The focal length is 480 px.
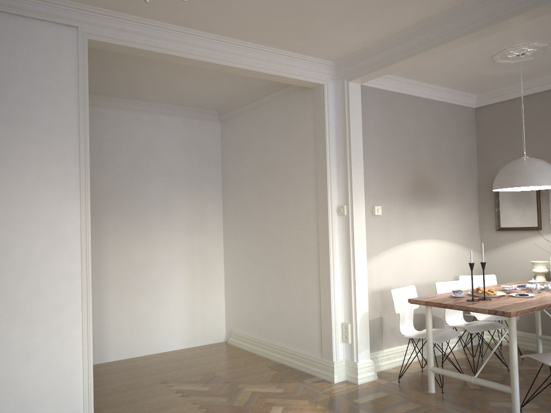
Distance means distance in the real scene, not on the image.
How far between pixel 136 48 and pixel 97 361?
3.26 m

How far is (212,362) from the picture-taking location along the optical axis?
4.88m

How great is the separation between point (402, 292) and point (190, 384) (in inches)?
80.4

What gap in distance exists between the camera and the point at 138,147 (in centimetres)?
527

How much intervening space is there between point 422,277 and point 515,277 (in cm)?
112

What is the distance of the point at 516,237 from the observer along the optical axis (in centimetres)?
512

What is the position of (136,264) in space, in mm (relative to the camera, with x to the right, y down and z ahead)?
(-1513, 555, 5209)

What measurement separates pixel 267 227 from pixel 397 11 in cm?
251

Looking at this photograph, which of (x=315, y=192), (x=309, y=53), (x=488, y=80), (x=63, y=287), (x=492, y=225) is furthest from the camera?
(x=492, y=225)

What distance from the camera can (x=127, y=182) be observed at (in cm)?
519

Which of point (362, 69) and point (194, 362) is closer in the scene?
point (362, 69)

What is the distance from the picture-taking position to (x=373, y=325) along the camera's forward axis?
14.6ft

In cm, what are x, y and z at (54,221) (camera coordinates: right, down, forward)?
(-136, 5, 294)

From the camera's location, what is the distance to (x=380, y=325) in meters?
4.49

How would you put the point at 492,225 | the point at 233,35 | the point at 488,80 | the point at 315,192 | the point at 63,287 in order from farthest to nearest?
the point at 492,225 → the point at 488,80 → the point at 315,192 → the point at 233,35 → the point at 63,287

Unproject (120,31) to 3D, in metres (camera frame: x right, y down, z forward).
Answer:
(-1.04, -1.22, 3.20)

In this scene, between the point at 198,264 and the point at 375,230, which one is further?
the point at 198,264

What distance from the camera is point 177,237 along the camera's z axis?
5489mm

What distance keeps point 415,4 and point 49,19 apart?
2.33 m

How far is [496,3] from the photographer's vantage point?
3.00m

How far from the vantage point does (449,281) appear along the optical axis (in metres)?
5.11

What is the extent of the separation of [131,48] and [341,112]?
1.87m

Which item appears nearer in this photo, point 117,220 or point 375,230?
point 375,230
